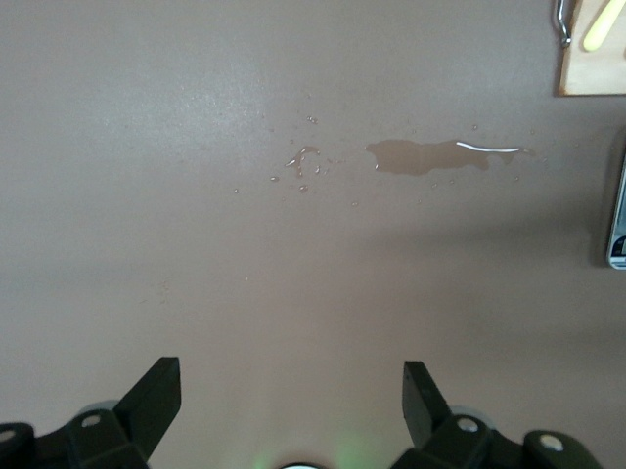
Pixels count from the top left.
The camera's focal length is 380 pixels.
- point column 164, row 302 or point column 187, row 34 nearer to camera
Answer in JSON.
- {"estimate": "point column 187, row 34"}
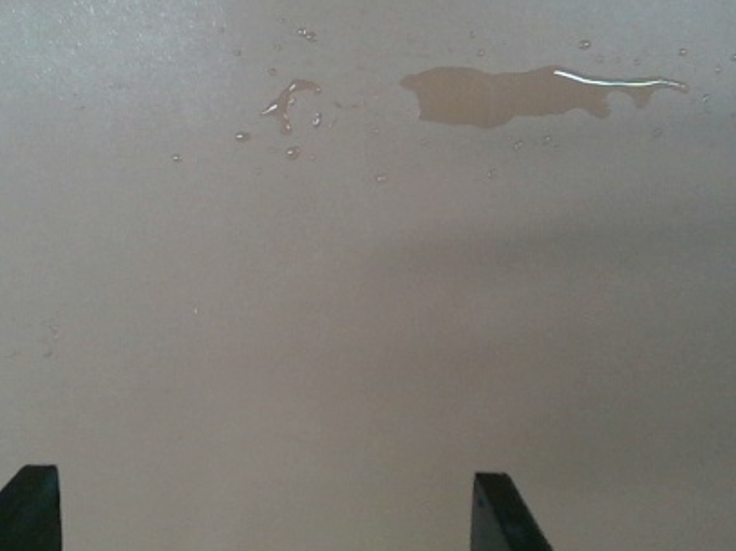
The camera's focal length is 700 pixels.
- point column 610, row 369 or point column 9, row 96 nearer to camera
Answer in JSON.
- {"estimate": "point column 9, row 96"}
